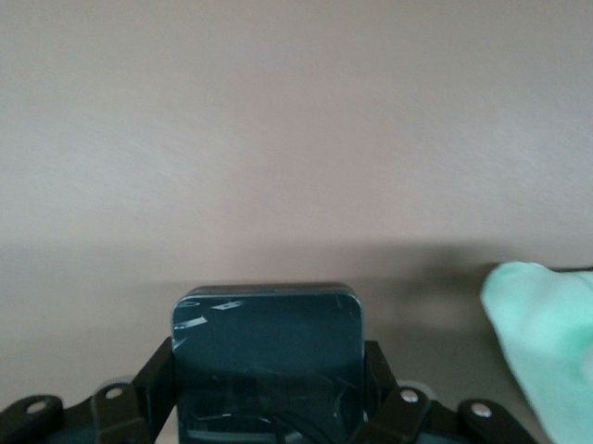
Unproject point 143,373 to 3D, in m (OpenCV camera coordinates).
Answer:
(-0.054, 0.052, 0.124)

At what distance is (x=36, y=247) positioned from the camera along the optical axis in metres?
0.200

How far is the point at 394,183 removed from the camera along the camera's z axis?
0.205 metres

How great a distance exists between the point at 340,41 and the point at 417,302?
6.14 inches

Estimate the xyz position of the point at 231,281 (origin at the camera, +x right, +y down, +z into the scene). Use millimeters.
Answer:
(-39, 33, 204)

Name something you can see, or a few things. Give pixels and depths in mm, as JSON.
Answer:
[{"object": "phone", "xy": [266, 355], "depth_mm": 149}]

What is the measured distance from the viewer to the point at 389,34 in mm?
202

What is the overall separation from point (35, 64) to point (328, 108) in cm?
16.4

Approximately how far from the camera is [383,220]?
0.675ft

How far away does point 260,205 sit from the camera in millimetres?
203

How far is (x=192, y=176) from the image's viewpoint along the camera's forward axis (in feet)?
0.661

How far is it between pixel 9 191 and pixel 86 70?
80mm

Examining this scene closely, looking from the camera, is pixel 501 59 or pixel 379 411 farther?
pixel 501 59

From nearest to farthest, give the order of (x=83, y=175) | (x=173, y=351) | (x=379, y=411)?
(x=379, y=411) < (x=173, y=351) < (x=83, y=175)

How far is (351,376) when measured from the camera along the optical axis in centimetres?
14.5

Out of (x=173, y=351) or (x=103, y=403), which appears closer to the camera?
(x=103, y=403)

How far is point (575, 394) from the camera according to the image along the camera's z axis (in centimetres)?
15.5

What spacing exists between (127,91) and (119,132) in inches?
0.93
